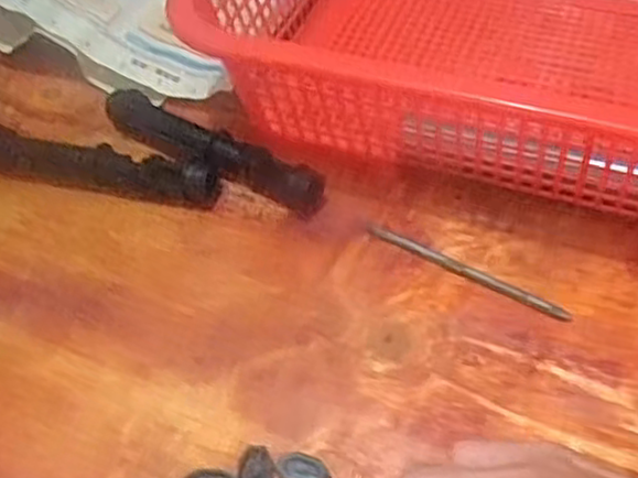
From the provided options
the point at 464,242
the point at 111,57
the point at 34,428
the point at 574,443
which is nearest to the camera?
the point at 574,443

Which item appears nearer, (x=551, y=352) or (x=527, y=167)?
(x=551, y=352)

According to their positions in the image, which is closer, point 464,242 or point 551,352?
point 551,352

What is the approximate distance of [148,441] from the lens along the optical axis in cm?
35.3

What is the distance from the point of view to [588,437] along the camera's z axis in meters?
0.332

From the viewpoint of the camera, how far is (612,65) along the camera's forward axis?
1.527 ft

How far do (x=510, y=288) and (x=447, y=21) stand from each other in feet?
0.709

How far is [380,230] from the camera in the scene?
41.2cm

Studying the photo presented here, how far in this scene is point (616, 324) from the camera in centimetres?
36.5

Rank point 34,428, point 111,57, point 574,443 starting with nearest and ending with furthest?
point 574,443
point 34,428
point 111,57

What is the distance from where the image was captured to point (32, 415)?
0.368 metres

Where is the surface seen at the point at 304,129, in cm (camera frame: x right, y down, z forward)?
(-0.8, -6.1, 43.8)

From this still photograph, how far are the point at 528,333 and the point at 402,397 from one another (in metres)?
0.068

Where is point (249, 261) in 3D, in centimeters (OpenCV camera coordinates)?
(-3.6, 1.2, 41.0)

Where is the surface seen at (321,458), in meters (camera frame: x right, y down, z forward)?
(0.001, 0.094, 0.337)

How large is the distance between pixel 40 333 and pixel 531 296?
24.1cm

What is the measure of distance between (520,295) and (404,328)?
0.195 feet

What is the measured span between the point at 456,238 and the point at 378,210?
1.75 inches

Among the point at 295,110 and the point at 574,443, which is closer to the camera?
the point at 574,443

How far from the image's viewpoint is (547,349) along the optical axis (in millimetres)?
360

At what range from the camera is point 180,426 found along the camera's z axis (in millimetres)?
355

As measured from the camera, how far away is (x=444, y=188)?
0.426 metres

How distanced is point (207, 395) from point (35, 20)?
0.265 metres
